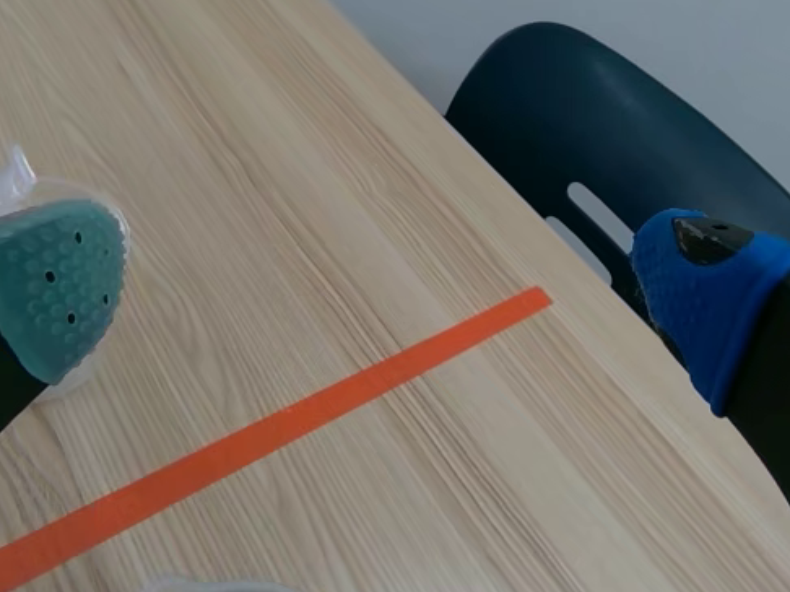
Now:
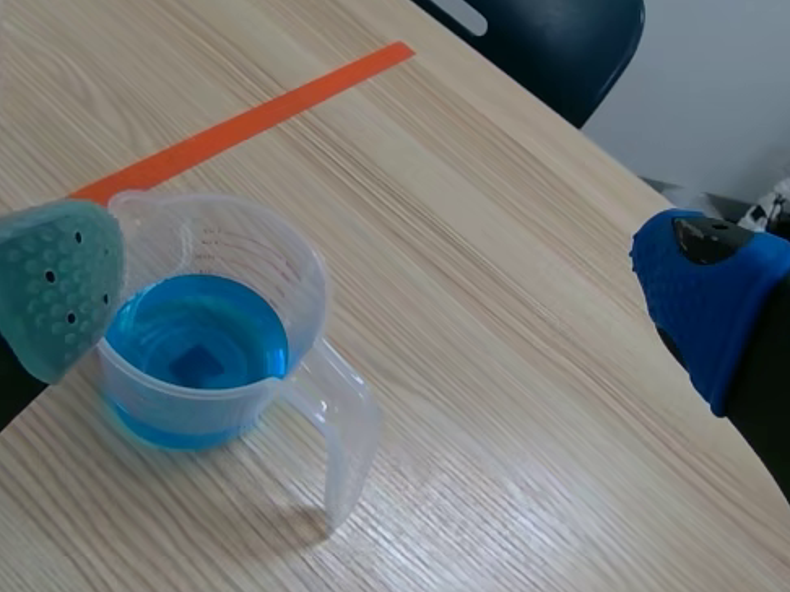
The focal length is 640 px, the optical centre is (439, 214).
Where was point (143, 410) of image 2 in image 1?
out of view
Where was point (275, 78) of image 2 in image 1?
[392, 332]
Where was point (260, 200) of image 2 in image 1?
[345, 501]
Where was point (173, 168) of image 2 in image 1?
[259, 448]
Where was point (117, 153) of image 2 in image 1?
[206, 424]
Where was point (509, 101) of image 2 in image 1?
[655, 372]
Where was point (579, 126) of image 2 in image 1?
hidden
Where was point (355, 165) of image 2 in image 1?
[461, 456]
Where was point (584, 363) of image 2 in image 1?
out of view
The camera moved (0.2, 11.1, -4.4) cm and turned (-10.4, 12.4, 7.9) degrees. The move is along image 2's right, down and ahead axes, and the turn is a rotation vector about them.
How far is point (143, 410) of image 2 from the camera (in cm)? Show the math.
Match in image 1: out of view, so can't triangulate
Depth by eye ≈ 24.7 cm
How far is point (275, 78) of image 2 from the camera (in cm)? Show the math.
Match in image 1: (392, 332)
Lens distortion: small
With the camera's turn undone = (392, 332) rotated by (10.4, -12.4, -7.9) degrees = (260, 232)
Shift in y = 232 − 78 = 154 px
Pixels from centre = 232 − 214 = 18 px
Depth = (focal length × move down − pixels from centre × move ahead) ÷ shift = (640 × 11.1 − 18 × (-4.4)) ÷ 154 = (7104 − (-79.2)) ÷ 154 = 7183.2 ÷ 154 = 46.6 cm
